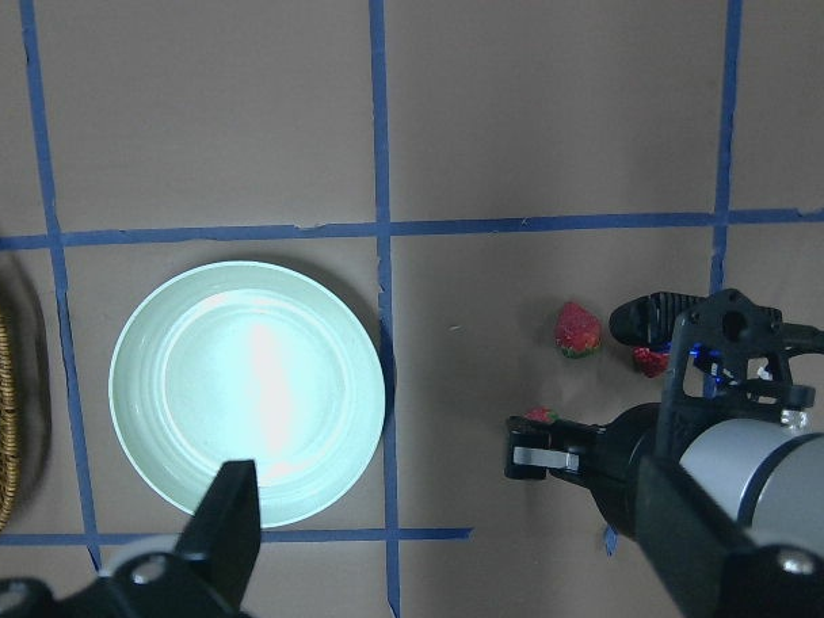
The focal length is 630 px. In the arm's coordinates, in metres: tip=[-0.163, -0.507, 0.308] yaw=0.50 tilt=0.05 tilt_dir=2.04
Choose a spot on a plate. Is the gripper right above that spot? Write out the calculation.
Plate: at (241, 362)
Spot straight below the gripper: (426, 310)
Gap right in the picture ≈ -0.136 m
Gap up in the picture ≈ -0.035 m
Picture right, in the arm's axes = (cos(yaw), sin(yaw)) = (cos(0.50), sin(0.50)) = (0.878, 0.479)
Picture up, in the arm's axes = (-sin(yaw), cos(yaw)) = (-0.479, 0.878)
Move = gap right * picture right + gap up * picture up = -0.136 * (0.878, 0.479) + (-0.035) * (-0.479, 0.878) = (-0.103, -0.096) m
Goal = tip + move = (-0.163, -0.507) + (-0.103, -0.096) = (-0.266, -0.603) m
Distance to move = sqrt((-0.103)^2 + (-0.096)^2) = 0.141 m
Lined up (within 0.02 m)? 0.141 >= 0.02, so no
